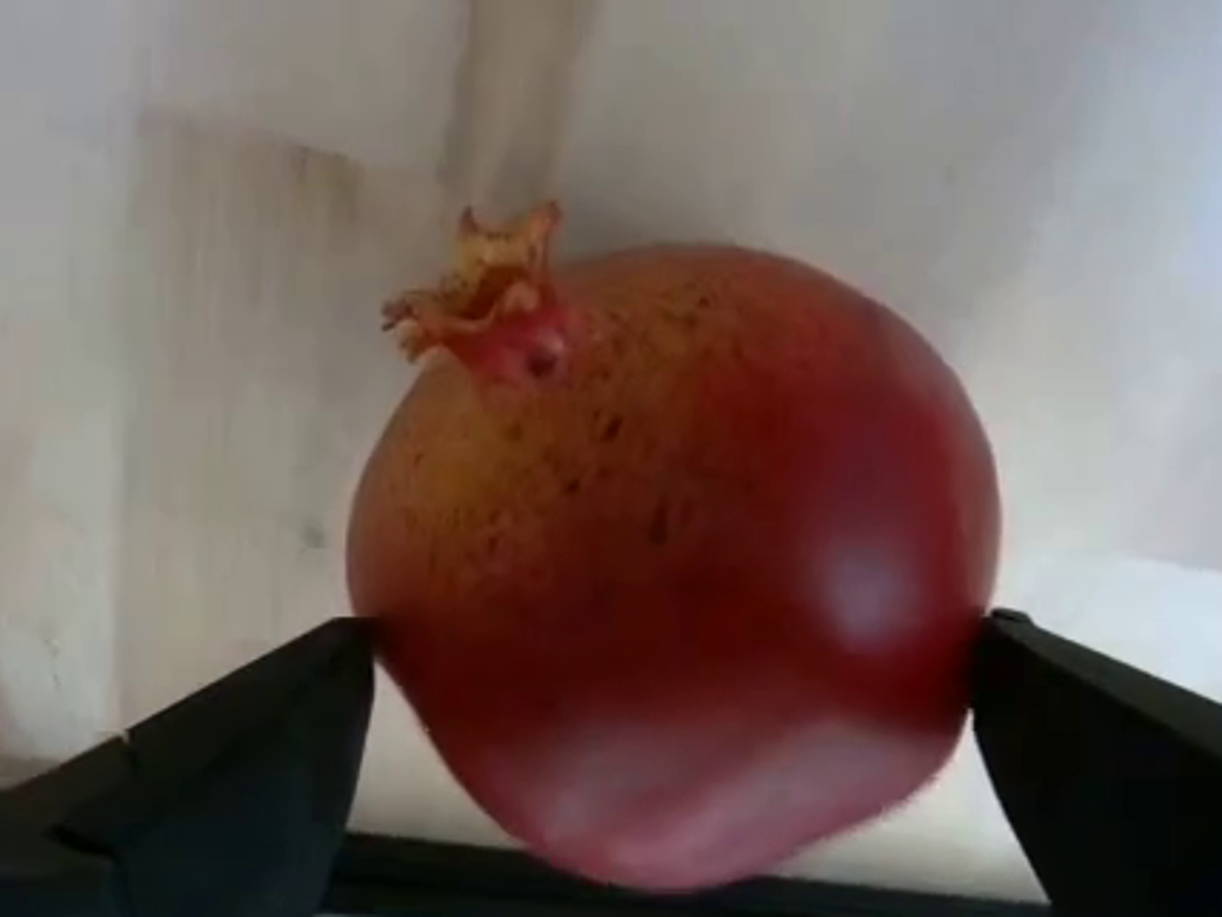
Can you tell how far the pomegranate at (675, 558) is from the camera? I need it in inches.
3.6 inches from the camera.
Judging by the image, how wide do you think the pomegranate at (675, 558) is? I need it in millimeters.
Close to 71 millimeters.
